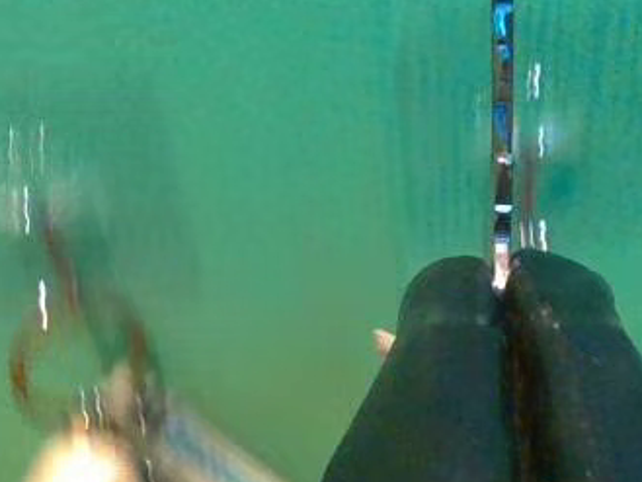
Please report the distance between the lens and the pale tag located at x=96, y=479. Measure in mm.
179
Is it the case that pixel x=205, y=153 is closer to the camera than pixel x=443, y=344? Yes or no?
No
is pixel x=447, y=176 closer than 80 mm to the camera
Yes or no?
No
